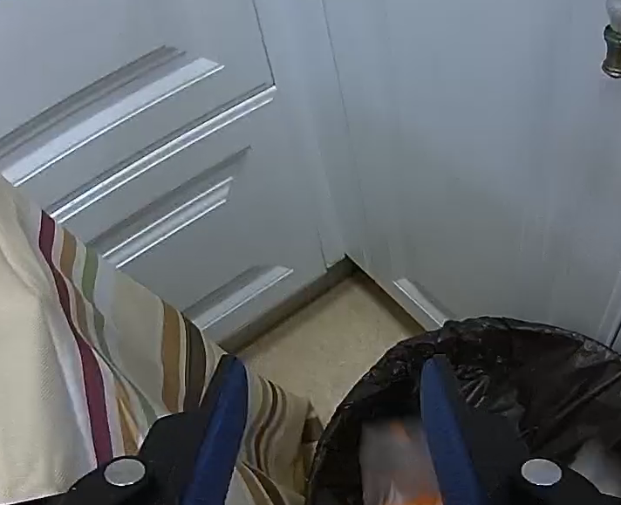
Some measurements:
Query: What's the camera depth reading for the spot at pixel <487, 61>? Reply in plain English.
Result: It's 32.2 centimetres away.
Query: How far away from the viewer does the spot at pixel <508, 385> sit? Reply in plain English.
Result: The camera is 39.9 centimetres from the spot at pixel <508, 385>.
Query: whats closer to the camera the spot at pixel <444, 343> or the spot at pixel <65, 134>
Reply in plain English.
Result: The spot at pixel <444, 343> is closest.
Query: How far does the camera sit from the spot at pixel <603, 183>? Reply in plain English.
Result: It's about 29.2 centimetres away.
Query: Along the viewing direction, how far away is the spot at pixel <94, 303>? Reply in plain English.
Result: Close to 30.4 centimetres.
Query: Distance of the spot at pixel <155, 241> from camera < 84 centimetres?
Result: Yes.
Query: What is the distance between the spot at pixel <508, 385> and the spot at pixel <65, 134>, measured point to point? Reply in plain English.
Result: Approximately 44.4 centimetres.
